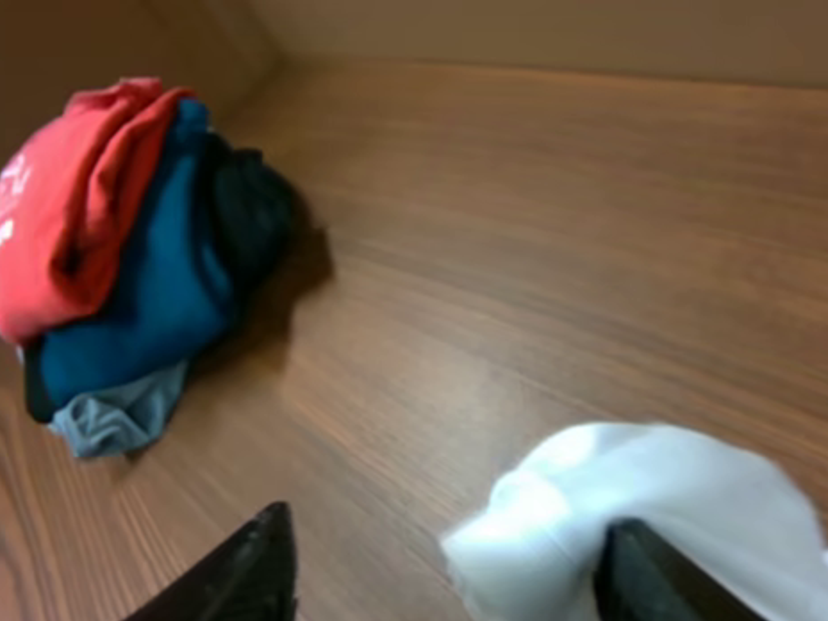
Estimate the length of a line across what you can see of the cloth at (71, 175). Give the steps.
Real size ~ 21.2 cm
Edge pixels: (5, 339), (107, 88)
Apparent size = sqrt((107 - 5)**2 + (339 - 88)**2) = 271 px
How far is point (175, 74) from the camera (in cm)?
75.0
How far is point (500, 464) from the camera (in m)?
0.328
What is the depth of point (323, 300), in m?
0.475
